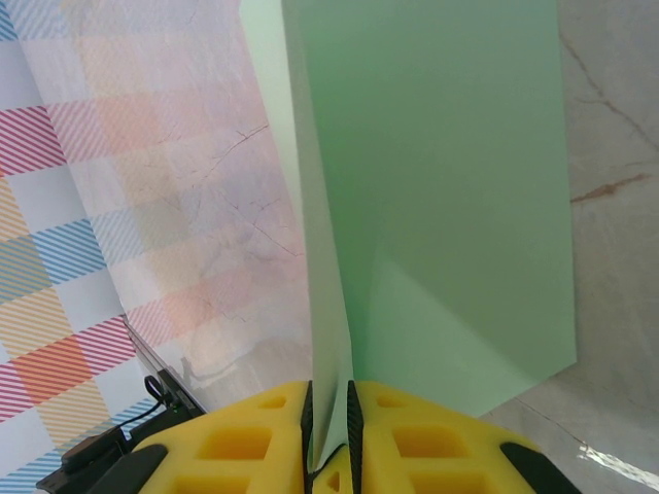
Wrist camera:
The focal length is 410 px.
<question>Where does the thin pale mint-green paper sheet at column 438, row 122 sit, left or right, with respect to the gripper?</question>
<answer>right</answer>
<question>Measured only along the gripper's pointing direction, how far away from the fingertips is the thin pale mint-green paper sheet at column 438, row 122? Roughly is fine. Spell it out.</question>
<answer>twenty-nine millimetres</answer>
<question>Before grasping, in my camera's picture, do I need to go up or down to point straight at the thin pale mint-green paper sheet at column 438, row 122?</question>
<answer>up</answer>
